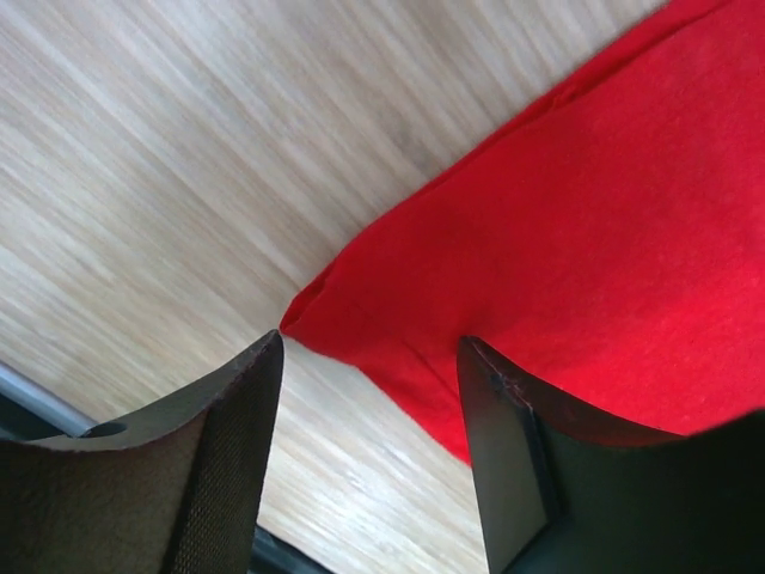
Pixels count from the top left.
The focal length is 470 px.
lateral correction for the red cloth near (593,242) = Right
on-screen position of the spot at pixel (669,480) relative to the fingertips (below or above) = Below
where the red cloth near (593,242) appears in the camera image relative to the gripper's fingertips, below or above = Above
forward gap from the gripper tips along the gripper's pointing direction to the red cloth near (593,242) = 0.6 in
